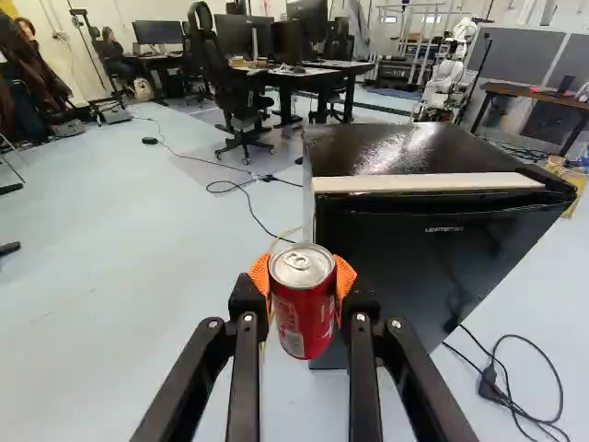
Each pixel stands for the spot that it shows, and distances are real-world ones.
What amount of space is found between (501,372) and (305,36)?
2816mm

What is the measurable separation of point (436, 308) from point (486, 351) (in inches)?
24.98

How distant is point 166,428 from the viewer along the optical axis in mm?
77

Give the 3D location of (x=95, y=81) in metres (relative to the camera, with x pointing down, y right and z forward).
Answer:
(-2.934, -4.129, 4.197)

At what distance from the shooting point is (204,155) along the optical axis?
2453mm

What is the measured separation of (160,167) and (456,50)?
10.517 feet

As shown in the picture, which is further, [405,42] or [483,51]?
[405,42]

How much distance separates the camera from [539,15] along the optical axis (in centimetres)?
217.4

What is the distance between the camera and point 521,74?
242.2 cm

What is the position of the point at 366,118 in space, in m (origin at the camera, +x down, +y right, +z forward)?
(-1.777, 1.006, 3.504)

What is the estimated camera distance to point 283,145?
271.1 cm

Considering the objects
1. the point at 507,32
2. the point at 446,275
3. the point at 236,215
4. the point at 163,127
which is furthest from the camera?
the point at 163,127

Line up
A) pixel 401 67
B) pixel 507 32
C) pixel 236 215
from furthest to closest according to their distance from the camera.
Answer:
pixel 401 67 > pixel 507 32 > pixel 236 215

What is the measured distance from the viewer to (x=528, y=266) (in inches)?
50.30

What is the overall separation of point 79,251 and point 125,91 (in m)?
5.041

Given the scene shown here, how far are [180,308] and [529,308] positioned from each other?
1729mm

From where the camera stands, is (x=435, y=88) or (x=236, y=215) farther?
(x=435, y=88)

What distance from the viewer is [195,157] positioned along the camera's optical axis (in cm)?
239.5

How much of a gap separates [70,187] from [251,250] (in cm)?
195.3

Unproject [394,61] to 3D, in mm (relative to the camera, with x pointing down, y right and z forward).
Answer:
(-3683, 1982, 4758)

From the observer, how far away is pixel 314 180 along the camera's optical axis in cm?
41.0

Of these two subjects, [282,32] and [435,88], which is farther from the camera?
[435,88]

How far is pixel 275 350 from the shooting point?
92.5 centimetres
